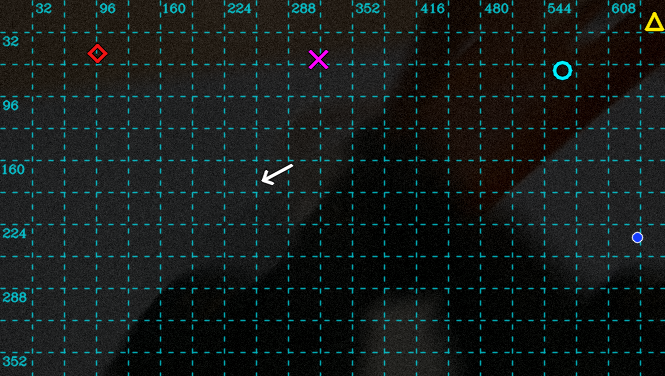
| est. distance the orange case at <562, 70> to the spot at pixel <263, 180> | 185 mm |
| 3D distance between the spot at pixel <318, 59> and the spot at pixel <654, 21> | 214 mm |
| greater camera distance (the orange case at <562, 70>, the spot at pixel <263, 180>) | The spot at pixel <263, 180> |
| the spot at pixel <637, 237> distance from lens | 314 mm |
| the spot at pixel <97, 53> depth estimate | 291 mm |
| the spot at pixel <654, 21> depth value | 124 mm |
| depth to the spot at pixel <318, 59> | 302 mm |
